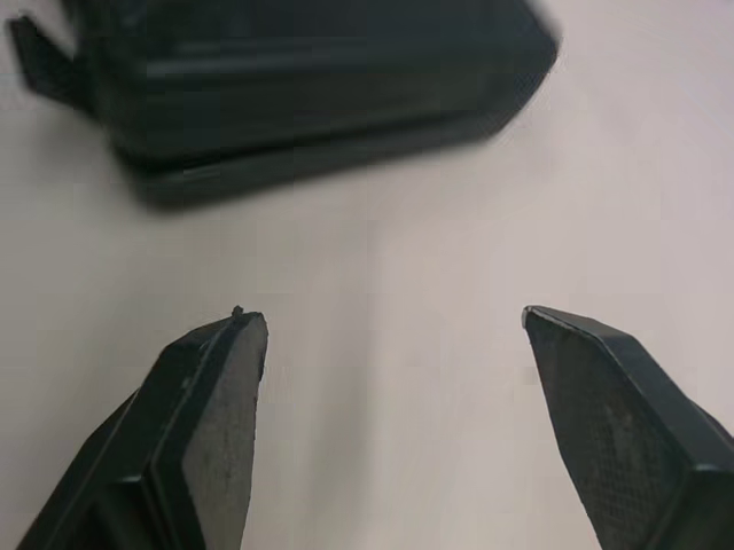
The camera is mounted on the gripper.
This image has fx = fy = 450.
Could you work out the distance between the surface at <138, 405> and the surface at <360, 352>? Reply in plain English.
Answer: About 4 inches apart.
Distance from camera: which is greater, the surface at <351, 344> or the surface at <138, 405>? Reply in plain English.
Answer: Looks like the surface at <351, 344>.
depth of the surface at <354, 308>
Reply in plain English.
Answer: The camera is 7 inches from the surface at <354, 308>.
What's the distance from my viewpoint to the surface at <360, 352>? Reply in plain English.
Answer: It's about 7 inches away.
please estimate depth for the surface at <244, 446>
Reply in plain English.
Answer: 3 inches, roughly.
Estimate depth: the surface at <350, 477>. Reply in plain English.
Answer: It's roughly 6 inches from the lens.
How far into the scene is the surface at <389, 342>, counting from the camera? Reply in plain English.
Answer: That's 7 inches.
